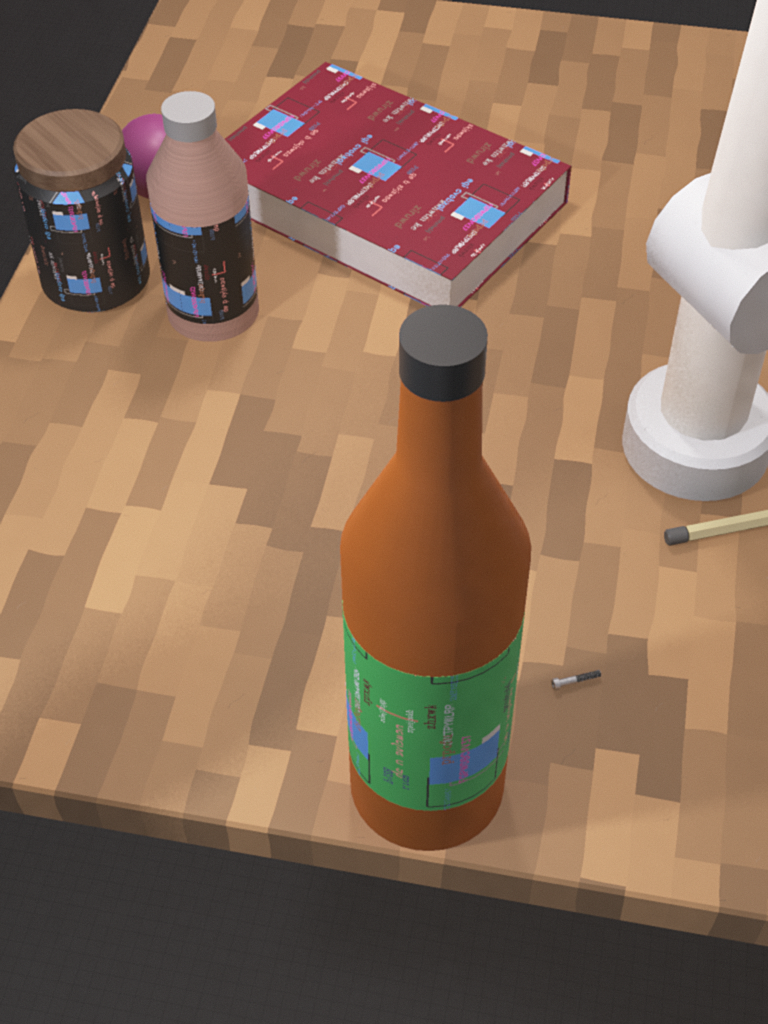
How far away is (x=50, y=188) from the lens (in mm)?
871

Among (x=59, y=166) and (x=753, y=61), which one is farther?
(x=59, y=166)

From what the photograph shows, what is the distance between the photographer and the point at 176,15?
45.99 inches

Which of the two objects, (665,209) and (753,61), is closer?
(753,61)

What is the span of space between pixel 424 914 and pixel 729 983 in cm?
30.1

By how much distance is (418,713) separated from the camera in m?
0.613

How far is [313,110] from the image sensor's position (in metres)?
1.034

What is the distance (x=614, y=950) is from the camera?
1449 millimetres

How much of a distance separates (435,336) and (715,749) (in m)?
0.336

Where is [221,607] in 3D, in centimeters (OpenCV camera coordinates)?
(-8.8, 5.2, 79.9)

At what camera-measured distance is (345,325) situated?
3.085 feet

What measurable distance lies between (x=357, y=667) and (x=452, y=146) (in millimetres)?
503

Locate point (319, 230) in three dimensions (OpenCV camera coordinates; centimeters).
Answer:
(-4.2, -18.5, 97.1)

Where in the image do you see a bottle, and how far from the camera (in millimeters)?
(433, 603), 560 millimeters

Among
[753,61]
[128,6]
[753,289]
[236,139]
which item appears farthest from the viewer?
[128,6]

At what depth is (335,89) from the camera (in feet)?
3.443

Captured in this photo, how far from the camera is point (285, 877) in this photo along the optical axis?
1500mm

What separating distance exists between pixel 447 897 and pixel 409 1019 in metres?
0.130
